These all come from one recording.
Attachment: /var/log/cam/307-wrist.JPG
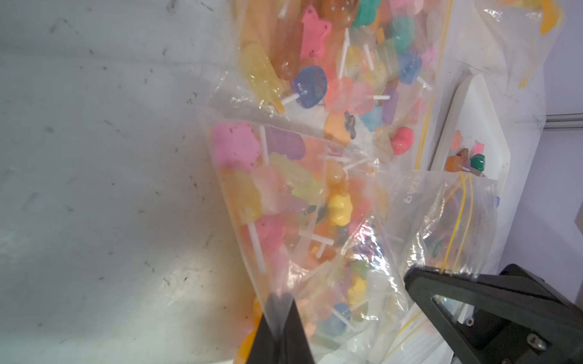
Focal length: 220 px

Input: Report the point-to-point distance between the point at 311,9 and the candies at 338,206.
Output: around 10.5 cm
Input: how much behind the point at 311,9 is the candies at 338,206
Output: around 3.2 cm
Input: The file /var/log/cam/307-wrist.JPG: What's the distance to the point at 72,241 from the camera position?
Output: around 8.2 cm
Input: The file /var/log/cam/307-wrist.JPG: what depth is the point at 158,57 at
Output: around 8.9 cm
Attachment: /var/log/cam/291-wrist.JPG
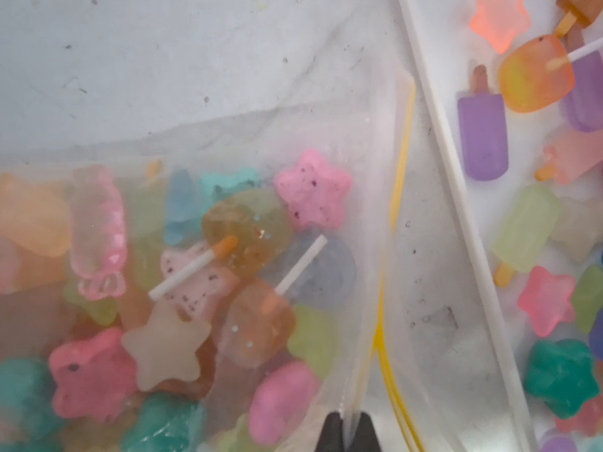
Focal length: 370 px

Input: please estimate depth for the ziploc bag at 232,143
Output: around 12.2 cm
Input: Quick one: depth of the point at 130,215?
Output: around 11.6 cm
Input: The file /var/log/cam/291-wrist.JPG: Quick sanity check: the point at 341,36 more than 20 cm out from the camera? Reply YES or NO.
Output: NO
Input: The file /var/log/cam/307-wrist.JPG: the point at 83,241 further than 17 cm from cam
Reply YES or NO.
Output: NO
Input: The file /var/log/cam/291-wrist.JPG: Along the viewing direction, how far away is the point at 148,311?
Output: around 11.1 cm
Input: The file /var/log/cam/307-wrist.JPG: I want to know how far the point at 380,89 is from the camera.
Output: around 16.2 cm
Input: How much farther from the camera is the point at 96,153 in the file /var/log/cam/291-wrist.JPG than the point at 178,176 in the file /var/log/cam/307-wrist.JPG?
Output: 2.3 cm
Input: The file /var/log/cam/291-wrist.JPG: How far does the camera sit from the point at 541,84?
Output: around 11.2 cm
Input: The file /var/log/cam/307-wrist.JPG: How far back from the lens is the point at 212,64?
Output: around 10.0 cm
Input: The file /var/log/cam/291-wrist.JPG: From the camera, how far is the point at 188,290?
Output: around 11.3 cm
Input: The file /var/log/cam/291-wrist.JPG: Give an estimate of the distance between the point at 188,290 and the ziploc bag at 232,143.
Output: around 4.5 cm
